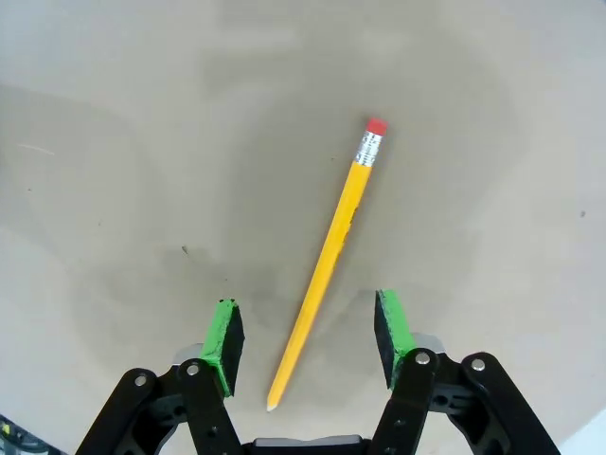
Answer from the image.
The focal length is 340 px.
Query: Depth reading at the yellow pencil at pixel x=327, y=261?
a: 20.4 centimetres
b: 14.2 centimetres
Result: b
Query: If you measured straight from point x=546, y=319 to the yellow pencil at pixel x=327, y=261 with a ruler, what would you get?
a: 14.7 centimetres
b: 8.0 centimetres
Result: a
Query: how far away is point x=392, y=209 from the camera in this shot
a: 13.5 centimetres
b: 24.2 centimetres
Result: a
Query: Any idea how far point x=544, y=227 is from point x=149, y=342?
a: 34.8 centimetres
b: 21.8 centimetres
Result: b
